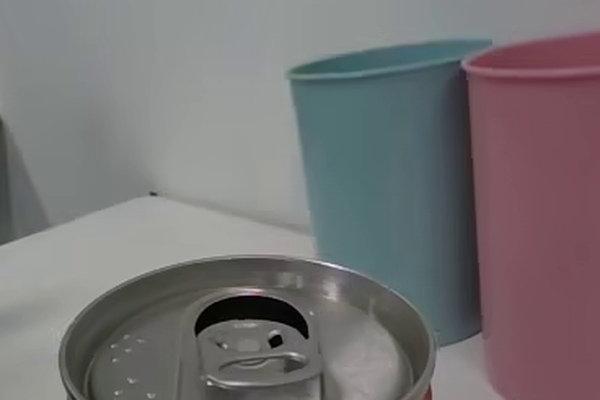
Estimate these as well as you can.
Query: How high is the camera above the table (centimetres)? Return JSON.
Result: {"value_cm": 27.6}
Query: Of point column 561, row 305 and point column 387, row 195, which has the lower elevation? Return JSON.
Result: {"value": "point column 561, row 305"}
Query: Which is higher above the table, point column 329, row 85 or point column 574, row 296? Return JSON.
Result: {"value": "point column 329, row 85"}
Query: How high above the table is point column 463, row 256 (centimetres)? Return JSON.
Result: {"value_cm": 7.3}
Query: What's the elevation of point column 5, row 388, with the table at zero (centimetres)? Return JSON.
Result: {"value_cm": 0.0}
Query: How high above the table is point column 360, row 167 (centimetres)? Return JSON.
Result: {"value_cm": 15.3}
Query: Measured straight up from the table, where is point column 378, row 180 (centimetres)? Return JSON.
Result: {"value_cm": 14.3}
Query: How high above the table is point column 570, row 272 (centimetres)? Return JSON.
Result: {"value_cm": 10.7}
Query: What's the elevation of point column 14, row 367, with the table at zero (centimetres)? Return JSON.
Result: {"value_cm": 0.0}
